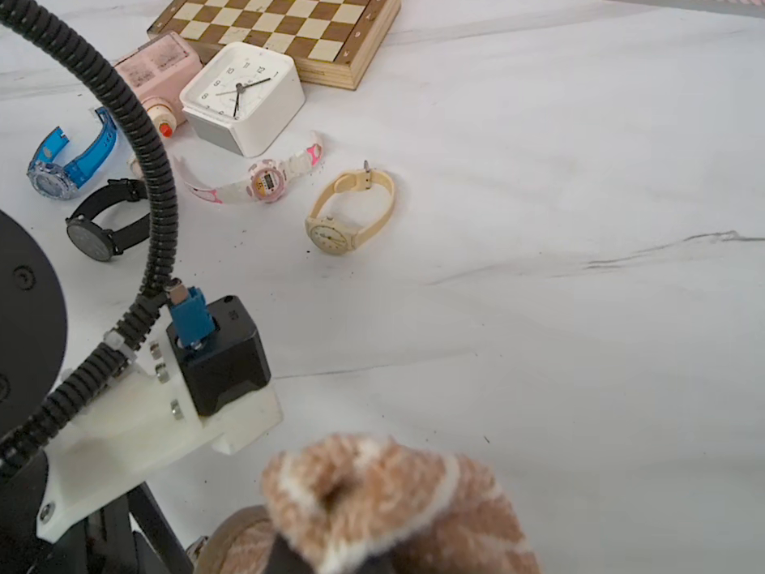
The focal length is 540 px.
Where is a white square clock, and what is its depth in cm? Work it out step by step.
Location: (245, 90)
Opposite edges: (207, 140), (279, 53)
Size in the image = √((279 - 207)² + (140 - 53)²) = 113 px
Real size ≈ 9.7 cm
Distance from the camera = focal length · real size / size in the image = 540 · 9.7 / 113 = 46.4 cm
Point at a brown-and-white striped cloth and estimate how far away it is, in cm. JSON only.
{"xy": [359, 499], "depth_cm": 7.8}
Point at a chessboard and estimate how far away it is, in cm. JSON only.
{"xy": [321, 19], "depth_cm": 52.5}
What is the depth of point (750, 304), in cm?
31.9
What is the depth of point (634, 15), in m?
0.475
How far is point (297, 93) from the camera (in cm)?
49.2
